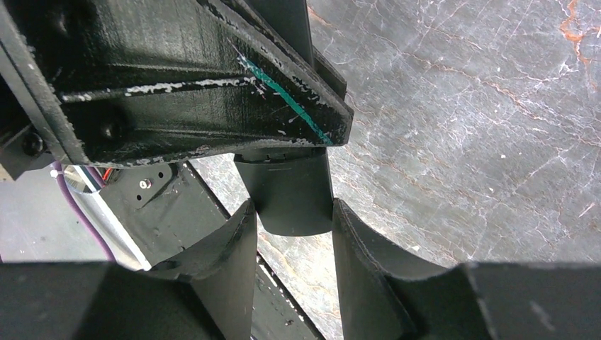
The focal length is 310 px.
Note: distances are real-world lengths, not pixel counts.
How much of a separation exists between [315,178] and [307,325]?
22.2cm

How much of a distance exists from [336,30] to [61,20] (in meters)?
0.211

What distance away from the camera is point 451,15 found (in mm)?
221

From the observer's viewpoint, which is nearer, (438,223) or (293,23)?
(293,23)

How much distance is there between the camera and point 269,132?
0.098 m

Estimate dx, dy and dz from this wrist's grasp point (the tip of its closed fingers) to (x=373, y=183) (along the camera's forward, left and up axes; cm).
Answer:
(10.7, -6.4, 0.6)

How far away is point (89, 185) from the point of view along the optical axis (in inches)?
13.87

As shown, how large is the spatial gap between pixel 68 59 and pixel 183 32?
2.8 cm

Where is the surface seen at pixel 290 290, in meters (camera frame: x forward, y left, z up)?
(0.296, 0.008, -0.116)

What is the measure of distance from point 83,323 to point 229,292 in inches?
1.86

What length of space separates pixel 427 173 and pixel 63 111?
233 millimetres

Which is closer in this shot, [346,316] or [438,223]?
[346,316]

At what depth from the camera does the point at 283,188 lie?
0.130 metres

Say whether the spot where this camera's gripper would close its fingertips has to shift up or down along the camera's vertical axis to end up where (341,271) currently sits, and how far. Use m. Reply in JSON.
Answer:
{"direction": "down", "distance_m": 0.019}

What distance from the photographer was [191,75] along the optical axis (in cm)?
8.1

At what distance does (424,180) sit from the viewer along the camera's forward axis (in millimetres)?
244

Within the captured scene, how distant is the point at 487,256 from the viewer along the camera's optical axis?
0.239 meters

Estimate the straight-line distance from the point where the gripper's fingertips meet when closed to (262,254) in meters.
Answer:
0.166

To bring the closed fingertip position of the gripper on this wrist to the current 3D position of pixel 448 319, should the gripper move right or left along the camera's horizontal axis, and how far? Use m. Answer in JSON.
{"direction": "right", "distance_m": 0.021}

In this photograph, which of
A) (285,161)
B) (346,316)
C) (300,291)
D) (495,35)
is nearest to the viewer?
(346,316)

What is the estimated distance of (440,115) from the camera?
0.233m

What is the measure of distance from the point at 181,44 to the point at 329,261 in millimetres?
239

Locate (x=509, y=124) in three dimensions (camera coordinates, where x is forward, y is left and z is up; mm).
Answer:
(220, -153, 34)

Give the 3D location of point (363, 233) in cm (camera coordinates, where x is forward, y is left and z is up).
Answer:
(9.8, -2.1, -2.0)

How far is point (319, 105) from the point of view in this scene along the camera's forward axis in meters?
0.092

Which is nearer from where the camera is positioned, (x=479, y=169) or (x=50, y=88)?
(x=50, y=88)

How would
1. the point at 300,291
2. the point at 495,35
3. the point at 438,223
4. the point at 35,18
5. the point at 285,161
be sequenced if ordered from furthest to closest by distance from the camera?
the point at 300,291
the point at 438,223
the point at 495,35
the point at 285,161
the point at 35,18
